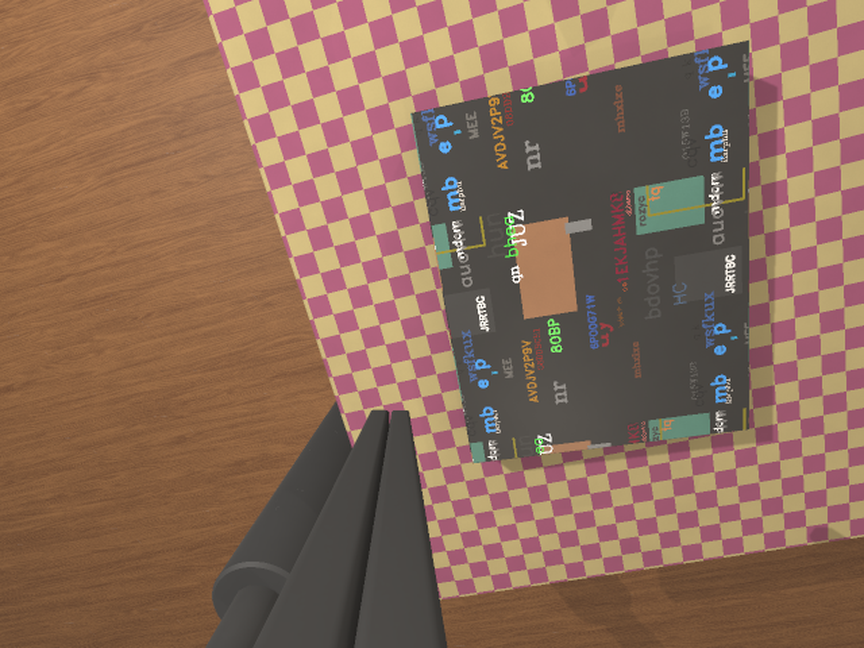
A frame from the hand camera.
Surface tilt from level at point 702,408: 0 deg
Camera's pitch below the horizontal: 75 deg
